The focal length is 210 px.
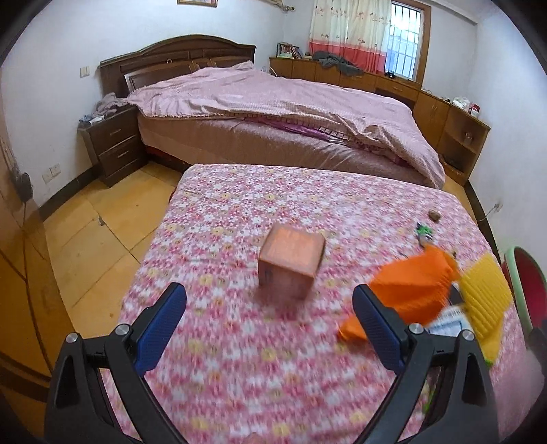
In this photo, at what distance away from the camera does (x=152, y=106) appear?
3.662ft

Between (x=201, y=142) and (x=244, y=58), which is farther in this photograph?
(x=244, y=58)

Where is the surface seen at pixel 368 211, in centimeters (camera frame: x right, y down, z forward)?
(14.0, -2.1, 27.8)

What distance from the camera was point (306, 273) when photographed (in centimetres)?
15.4

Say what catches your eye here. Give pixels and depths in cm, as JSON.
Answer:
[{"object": "small orange box", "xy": [291, 260], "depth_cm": 16.2}]

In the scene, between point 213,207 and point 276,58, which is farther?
point 276,58

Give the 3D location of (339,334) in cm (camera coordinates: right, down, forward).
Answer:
(5.9, 9.4, 15.7)

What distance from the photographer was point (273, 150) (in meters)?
0.817

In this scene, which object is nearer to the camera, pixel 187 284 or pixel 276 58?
pixel 187 284

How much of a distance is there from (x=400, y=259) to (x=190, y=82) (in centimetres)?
187.9

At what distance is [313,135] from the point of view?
29.59 inches

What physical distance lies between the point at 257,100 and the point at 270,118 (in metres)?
0.218

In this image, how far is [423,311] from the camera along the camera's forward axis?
119mm

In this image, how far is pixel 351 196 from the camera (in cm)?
29.8

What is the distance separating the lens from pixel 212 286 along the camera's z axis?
0.188 m

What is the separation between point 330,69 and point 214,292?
10.577 ft

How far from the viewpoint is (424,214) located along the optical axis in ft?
0.924

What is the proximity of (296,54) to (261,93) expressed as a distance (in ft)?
7.649
